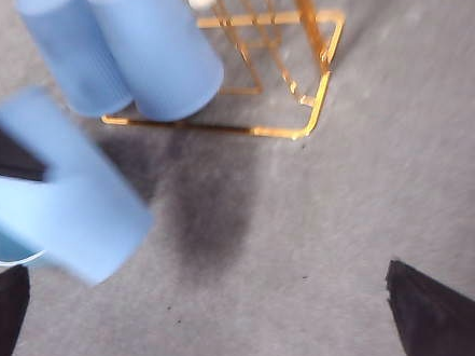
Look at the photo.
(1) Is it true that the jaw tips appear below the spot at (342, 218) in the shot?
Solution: Yes.
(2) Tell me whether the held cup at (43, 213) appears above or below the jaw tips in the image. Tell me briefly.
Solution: The held cup at (43, 213) appears above the jaw tips in the image.
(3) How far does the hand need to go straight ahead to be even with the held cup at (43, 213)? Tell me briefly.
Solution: About 11.1cm, forward only.
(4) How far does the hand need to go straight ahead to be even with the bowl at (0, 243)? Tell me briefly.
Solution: About 26.0cm, forward only.
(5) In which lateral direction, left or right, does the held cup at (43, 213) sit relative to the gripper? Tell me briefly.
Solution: Confirmed: left.
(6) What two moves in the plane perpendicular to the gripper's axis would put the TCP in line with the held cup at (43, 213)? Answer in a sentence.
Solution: You'd move 8.2cm left and 3.8cm down.
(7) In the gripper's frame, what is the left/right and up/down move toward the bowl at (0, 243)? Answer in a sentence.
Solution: You'd move 17.8cm left and 14.3cm down.
